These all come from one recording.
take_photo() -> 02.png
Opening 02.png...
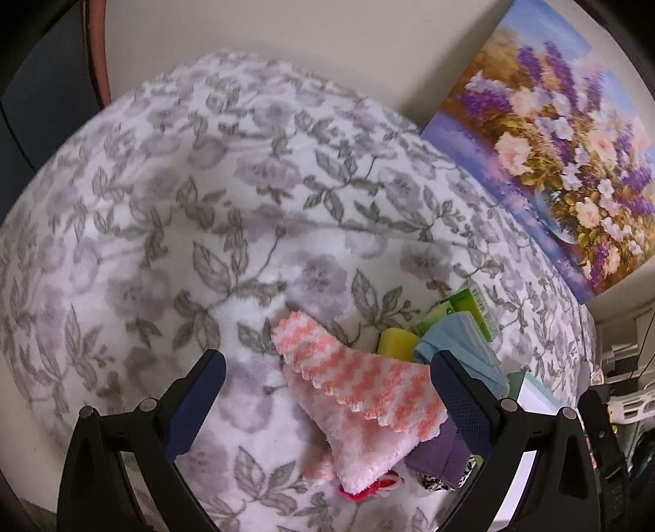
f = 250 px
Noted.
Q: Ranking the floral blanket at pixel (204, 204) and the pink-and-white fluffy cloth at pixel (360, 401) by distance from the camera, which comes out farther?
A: I'd go with the floral blanket.
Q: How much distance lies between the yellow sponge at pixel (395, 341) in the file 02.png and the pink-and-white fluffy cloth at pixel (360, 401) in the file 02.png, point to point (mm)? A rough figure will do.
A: ~66 millimetres
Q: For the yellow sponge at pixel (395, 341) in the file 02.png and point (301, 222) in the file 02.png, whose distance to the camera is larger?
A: Point (301, 222) in the file 02.png is deeper.
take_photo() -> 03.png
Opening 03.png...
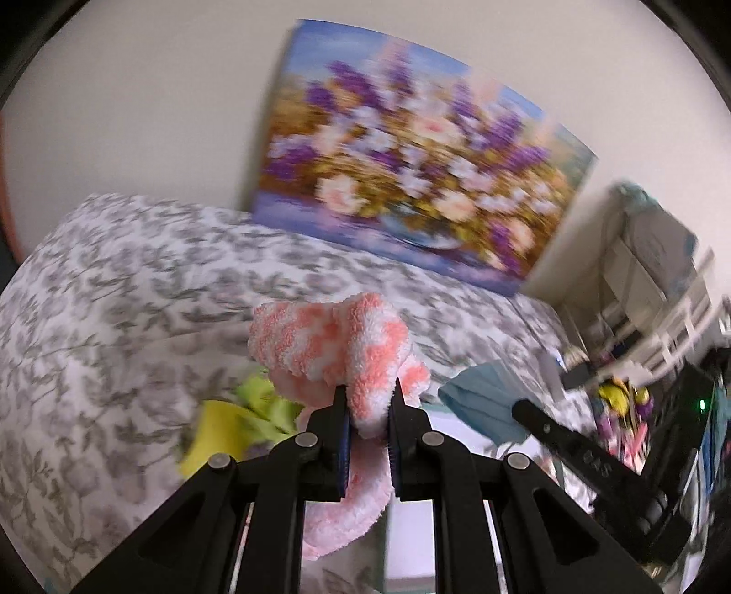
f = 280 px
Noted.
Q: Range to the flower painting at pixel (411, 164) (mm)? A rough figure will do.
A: 421 millimetres, roughly.
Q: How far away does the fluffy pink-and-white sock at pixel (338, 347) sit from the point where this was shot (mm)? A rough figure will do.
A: The camera is 119 millimetres from the fluffy pink-and-white sock at pixel (338, 347).
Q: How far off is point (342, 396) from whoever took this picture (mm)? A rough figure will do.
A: Approximately 98 millimetres.
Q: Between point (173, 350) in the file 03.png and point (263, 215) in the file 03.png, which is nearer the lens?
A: It looks like point (173, 350) in the file 03.png is nearer.
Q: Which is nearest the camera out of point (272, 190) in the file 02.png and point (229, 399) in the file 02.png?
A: Point (229, 399) in the file 02.png is nearer.
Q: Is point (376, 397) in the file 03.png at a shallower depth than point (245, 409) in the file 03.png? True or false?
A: true
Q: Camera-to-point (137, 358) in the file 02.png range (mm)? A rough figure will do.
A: I'd say 166 millimetres.
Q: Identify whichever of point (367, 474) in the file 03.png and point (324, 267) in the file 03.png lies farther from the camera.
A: Point (324, 267) in the file 03.png is deeper.
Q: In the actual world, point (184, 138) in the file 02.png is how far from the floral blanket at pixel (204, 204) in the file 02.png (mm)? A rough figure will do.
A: Around 124 millimetres.
